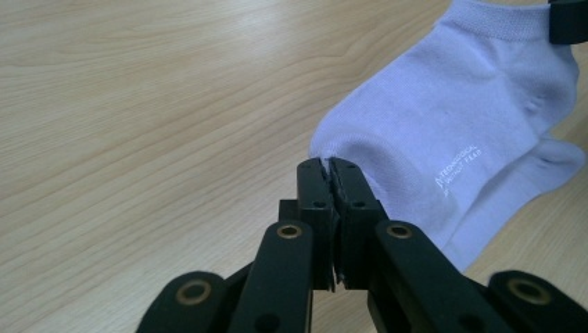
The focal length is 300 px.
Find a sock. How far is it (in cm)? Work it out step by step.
Pixel: (454, 110)
Endpoints: (402, 55), (514, 160)
Span in the image = sqrt((514 - 402)^2 + (160 - 55)^2) = 154 px
Actual span: about 7.4 cm
Distance from the camera = focal length * actual span / span in the image = 300 * 7.4 / 154 = 14.4 cm
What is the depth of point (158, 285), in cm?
15.7
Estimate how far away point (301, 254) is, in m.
0.064
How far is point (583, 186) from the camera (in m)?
0.220
